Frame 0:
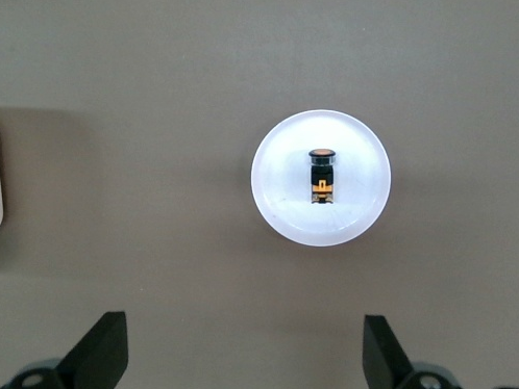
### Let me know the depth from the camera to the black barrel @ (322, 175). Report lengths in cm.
approximately 51.8 cm

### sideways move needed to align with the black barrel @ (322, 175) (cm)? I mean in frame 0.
7.4 cm right

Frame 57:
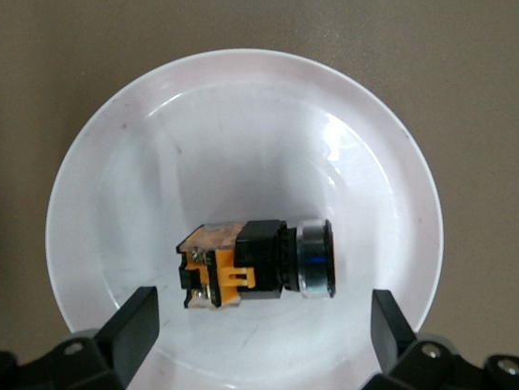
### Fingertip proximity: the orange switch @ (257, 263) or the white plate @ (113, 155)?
the orange switch

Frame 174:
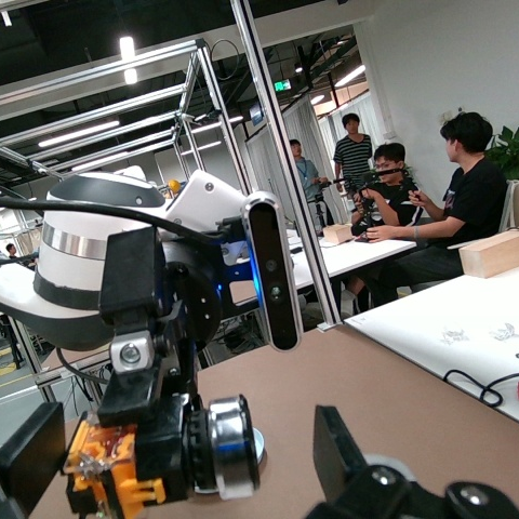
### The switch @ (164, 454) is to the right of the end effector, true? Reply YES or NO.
NO

